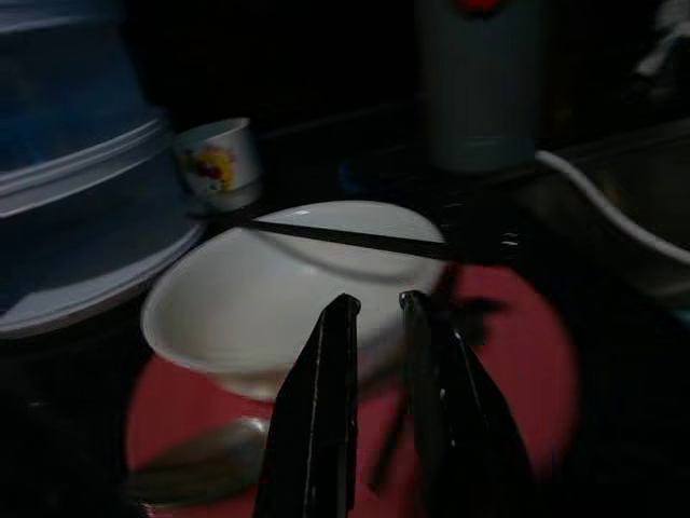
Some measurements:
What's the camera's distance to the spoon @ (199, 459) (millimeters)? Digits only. 191
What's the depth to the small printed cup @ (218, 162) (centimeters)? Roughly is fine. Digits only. 46
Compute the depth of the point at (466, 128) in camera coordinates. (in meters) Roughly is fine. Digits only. 0.43
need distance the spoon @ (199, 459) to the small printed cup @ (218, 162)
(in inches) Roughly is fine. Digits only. 13
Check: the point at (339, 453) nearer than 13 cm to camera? Yes.
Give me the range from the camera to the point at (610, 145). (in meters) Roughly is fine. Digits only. 0.51
